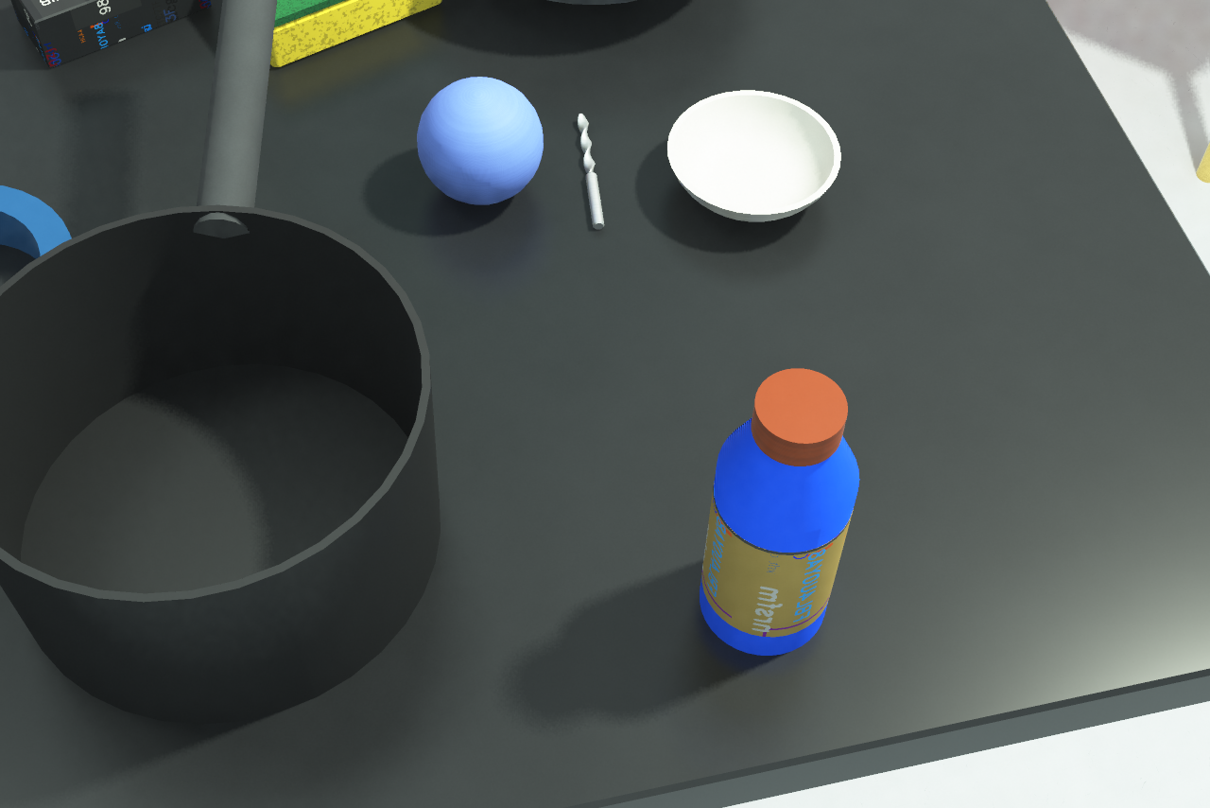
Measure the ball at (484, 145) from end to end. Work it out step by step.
Real size ≈ 5.5 cm
Edges: (435, 96), (525, 186)
Apparent size = sqrt((525 - 435)^2 + (186 - 96)^2) = 127 px
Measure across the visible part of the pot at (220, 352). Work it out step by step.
Real size ≈ 28.1 cm
Edges: (220, 16), (220, 722)
Apparent size = 722 - 16 = 706 px
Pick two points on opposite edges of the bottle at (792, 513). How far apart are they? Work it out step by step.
Real size ≈ 4.7 cm
Edges: (712, 500), (849, 523)
Apparent size = sqrt((849 - 712)^2 + (523 - 500)^2) = 139 px
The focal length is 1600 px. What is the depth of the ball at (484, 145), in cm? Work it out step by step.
Depth = focal length * real size / apparent size = 1600 * 5.5 / 127 = 69.3 cm
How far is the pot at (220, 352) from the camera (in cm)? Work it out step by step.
Depth = focal length * real size / apparent size = 1600 * 28.1 / 706 = 63.7 cm
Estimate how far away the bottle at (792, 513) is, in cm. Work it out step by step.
Depth = focal length * real size / apparent size = 1600 * 4.7 / 139 = 54.1 cm
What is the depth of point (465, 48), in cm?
79.8
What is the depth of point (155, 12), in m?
0.795
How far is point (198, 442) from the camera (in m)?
0.650
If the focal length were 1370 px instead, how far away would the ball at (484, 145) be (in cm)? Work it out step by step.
Depth = focal length * real size / apparent size = 1370 * 5.5 / 127 = 59.3 cm
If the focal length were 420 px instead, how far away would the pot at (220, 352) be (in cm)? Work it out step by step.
Depth = focal length * real size / apparent size = 420 * 28.1 / 706 = 16.7 cm
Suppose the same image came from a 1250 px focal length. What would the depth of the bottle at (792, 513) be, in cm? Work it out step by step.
Depth = focal length * real size / apparent size = 1250 * 4.7 / 139 = 42.3 cm
